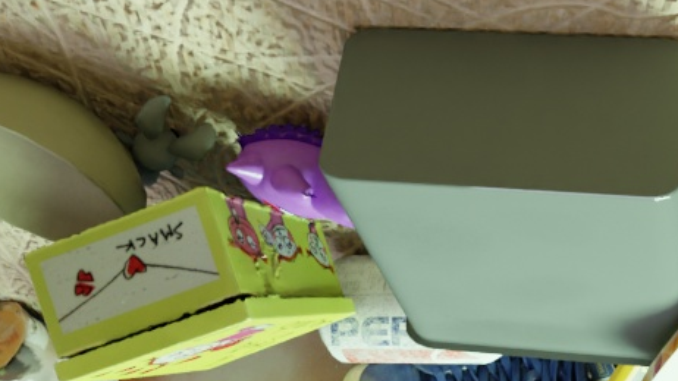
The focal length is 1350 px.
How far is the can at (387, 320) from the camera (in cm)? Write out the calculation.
Edges: (340, 258), (482, 364)
Actual span ≈ 12.6 cm
Span in the image = √((482 − 340)² + (364 − 258)²) = 177 px
Depth = focal length × actual span / span in the image = 1350 × 12.6 / 177 = 96.1 cm
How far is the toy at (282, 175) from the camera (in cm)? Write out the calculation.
Edges: (227, 170), (349, 217)
Actual span ≈ 7.7 cm
Span in the image = √((349 − 227)² + (217 − 170)²) = 131 px
Depth = focal length × actual span / span in the image = 1350 × 7.7 / 131 = 79.4 cm
